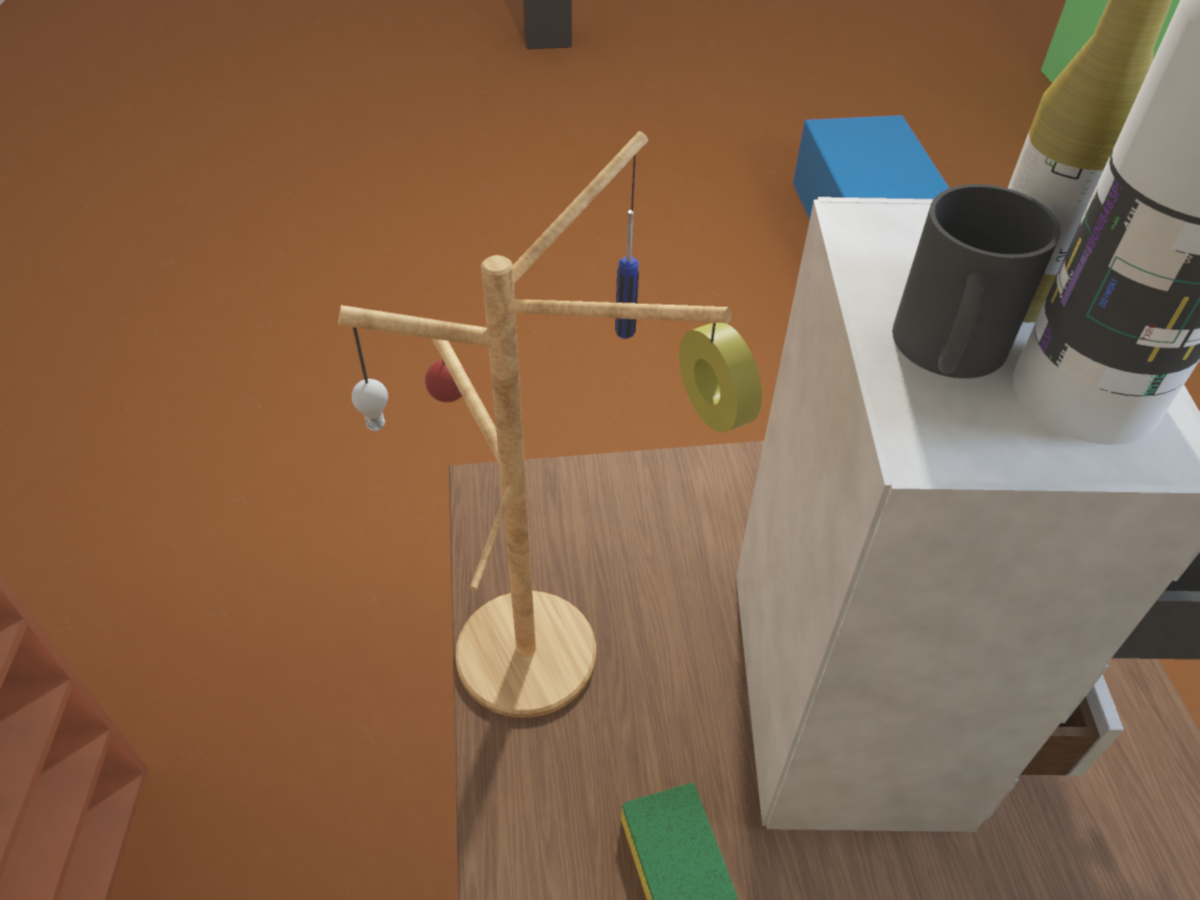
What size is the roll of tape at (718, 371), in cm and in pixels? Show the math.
True size ≈ 6.8 cm
Edge pixels: (701, 327), (739, 426)
Size in pixels = √((739 - 701)² + (426 - 327)²) = 106 px
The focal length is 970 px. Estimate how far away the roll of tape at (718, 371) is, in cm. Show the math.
Depth = focal length · true size / size in pixels = 970 · 6.8 / 106 = 62.2 cm
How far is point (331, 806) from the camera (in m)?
1.701
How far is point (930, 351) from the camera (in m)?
0.607
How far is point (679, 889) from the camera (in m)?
0.847
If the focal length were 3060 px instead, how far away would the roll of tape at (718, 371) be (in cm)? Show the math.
Depth = focal length · true size / size in pixels = 3060 · 6.8 / 106 = 196.3 cm
